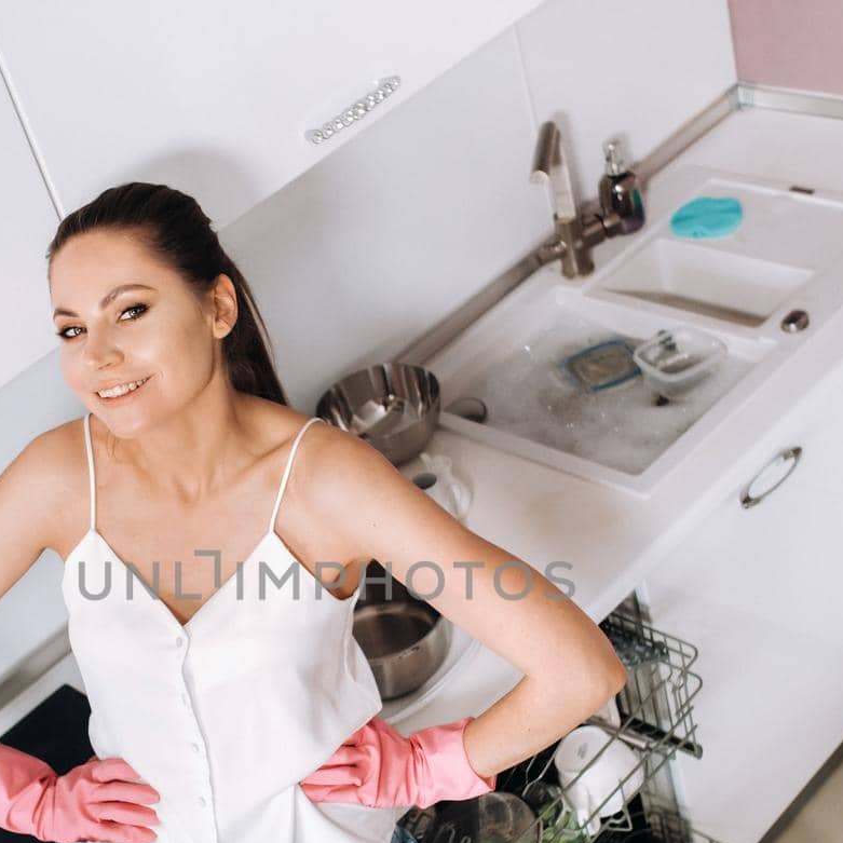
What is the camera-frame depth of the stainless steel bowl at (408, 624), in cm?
195.9
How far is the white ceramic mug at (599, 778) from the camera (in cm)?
181.9
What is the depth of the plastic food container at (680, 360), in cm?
217.2
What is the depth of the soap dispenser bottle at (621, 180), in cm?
237.3
